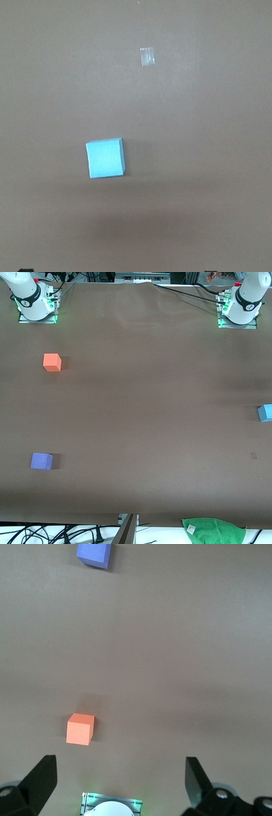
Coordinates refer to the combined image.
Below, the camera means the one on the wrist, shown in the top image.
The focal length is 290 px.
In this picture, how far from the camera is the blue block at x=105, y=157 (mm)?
Approx. 494 millimeters
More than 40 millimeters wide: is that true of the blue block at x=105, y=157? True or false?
True
